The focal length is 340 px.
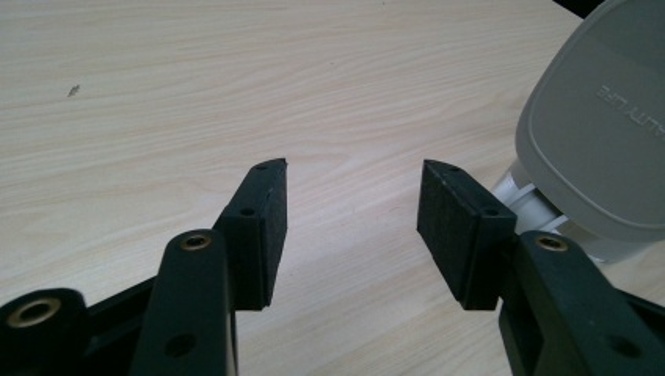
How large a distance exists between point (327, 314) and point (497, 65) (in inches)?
14.57

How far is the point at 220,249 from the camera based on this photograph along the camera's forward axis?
0.072 metres

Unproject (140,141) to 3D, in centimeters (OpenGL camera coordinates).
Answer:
(-14.7, 3.6, -25.9)

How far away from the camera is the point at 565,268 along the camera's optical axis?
0.065 meters

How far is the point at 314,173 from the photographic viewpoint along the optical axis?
10.43 inches

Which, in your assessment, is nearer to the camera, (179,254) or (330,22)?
(179,254)

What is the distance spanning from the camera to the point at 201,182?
0.244 meters

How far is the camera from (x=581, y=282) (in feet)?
0.201

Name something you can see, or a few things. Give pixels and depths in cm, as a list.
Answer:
- lid (596, 133): 12.8 cm

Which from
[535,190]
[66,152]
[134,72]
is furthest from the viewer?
[134,72]

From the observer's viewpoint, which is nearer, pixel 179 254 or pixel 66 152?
pixel 179 254

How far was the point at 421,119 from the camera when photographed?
0.325m

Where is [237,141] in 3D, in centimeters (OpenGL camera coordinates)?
(-7.6, 3.8, -27.4)

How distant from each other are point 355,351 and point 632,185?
0.150 metres

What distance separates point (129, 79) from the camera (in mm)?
300

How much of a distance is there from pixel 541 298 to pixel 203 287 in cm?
6.1

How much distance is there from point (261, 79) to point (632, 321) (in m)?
0.322

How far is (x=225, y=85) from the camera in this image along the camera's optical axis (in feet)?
1.027
